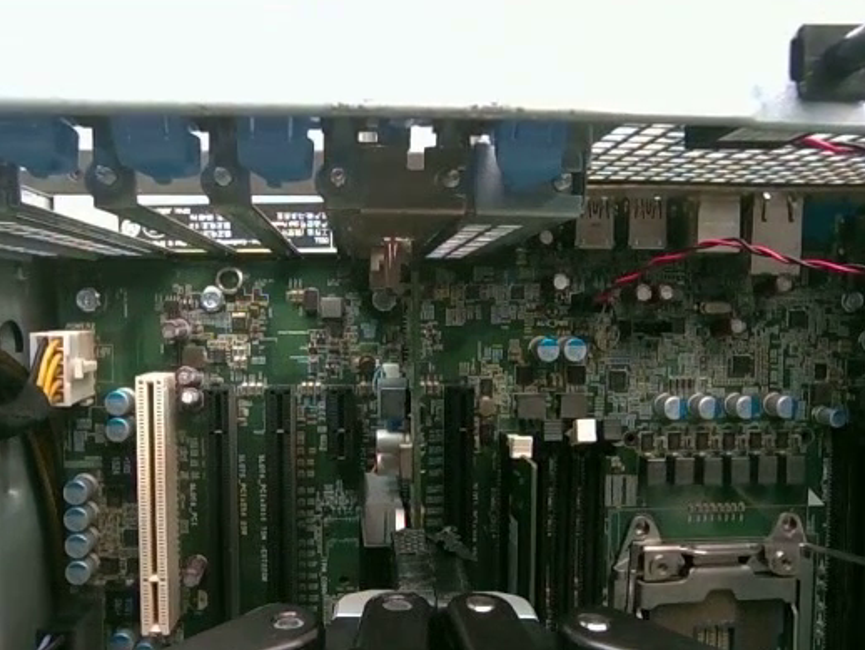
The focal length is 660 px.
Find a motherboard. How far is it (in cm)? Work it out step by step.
Position in the image: (591, 438)
Edge pixels: (65, 425), (832, 442)
Apparent span = √((832 - 65)² + (442 - 425)²) = 767 px
Actual span ≈ 27.3 cm
Distance = focal length × actual span / apparent span = 660 × 27.3 / 767 = 23.5 cm
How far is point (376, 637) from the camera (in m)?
0.096
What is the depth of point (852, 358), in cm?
23.8
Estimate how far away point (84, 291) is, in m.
0.221
